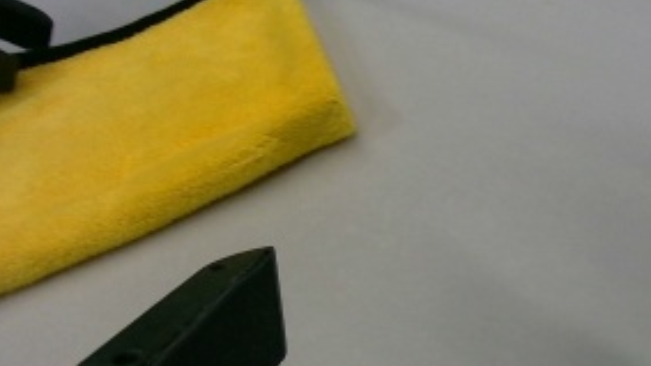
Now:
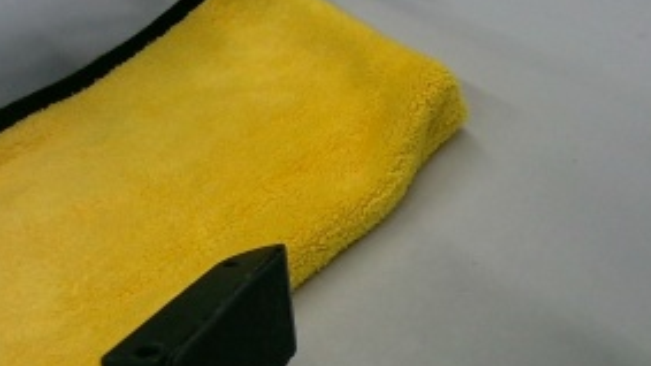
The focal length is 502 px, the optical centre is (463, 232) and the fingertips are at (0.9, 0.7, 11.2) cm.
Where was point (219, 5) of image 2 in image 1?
out of view
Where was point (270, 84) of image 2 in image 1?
[230, 62]
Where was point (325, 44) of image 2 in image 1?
[279, 41]
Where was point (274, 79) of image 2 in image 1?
[236, 59]
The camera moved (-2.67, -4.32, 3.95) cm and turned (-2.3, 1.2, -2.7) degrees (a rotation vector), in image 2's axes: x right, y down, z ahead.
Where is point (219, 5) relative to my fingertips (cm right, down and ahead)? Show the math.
Same point in image 1: out of view, so can't triangulate
Estimated depth ≈ 22.6 cm
Right of the camera = (x - centre x) · depth / focal length = (219 - 463) · 22.6 / 502 = -11.0 cm
Down from the camera = (y - centre y) · depth / focal length = (5 - 232) · 22.6 / 502 = -10.2 cm
From the fingertips = (right, down, depth) - fingertips = (-11.0, -10.2, 22.6) - (0.9, 0.7, 11.2) = (-11.9, -10.9, 11.4) cm
Is that point where the fingertips would close? no
